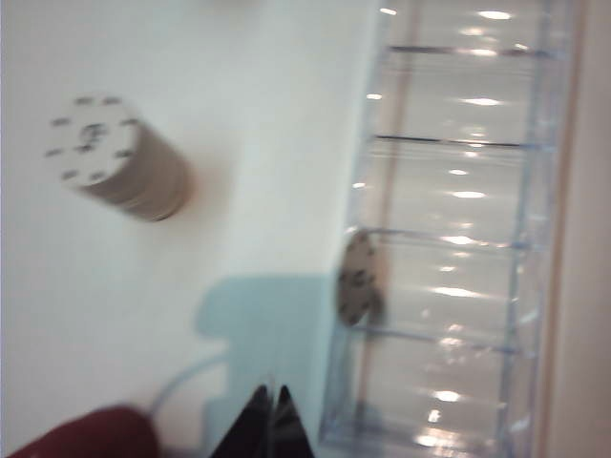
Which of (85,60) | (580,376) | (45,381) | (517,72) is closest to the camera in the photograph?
(580,376)

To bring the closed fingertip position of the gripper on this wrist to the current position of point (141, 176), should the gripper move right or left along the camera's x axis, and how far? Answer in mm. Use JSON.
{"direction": "left", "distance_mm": 61}

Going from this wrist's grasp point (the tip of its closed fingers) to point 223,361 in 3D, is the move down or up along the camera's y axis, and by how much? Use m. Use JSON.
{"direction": "down", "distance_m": 0.022}

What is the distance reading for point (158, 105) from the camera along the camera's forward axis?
0.731ft

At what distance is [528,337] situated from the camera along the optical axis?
176 mm

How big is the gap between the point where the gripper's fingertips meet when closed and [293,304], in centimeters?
10.1

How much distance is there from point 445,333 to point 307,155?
0.330 feet

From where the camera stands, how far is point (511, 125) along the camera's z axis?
189 millimetres

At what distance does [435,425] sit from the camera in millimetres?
178

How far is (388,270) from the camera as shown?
0.623 ft

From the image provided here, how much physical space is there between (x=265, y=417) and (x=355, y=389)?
10.8 centimetres

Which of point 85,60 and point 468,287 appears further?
point 85,60

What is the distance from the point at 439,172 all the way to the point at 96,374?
0.186m

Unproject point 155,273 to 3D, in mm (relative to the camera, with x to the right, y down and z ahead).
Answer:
(-77, 21, 210)

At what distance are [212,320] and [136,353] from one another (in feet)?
0.132

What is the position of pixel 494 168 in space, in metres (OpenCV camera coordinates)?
(0.078, -0.027, 0.188)

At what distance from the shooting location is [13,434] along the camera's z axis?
0.695ft

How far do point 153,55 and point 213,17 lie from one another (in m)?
0.037

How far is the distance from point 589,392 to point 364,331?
0.090m

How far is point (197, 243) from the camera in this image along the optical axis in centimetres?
20.8

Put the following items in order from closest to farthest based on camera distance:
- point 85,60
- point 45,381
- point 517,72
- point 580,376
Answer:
1. point 580,376
2. point 517,72
3. point 45,381
4. point 85,60

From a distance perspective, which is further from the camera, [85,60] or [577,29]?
[85,60]

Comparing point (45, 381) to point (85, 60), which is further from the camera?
point (85, 60)

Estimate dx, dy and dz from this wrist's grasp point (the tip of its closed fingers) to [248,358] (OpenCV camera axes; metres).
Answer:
(-0.020, 0.020, 0.102)

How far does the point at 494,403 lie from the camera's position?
0.574ft

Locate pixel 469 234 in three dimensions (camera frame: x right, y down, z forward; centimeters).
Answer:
(6.7, 0.2, 18.6)

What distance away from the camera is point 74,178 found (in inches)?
6.53
